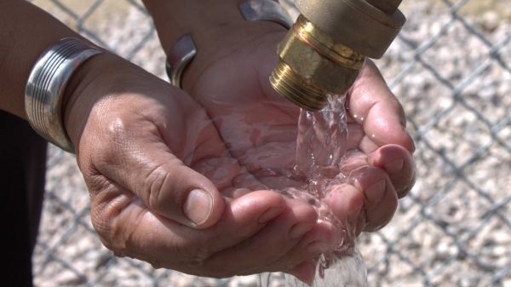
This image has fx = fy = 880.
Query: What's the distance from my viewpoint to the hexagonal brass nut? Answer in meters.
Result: 0.361
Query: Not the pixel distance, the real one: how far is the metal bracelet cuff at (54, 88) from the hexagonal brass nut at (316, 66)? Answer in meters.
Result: 0.128
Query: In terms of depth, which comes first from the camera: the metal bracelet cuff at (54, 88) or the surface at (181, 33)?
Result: metal bracelet cuff at (54, 88)
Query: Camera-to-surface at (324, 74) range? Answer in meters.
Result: 0.362
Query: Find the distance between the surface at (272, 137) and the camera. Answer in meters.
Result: 0.467
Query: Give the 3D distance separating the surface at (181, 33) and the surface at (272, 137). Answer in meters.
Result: 0.083
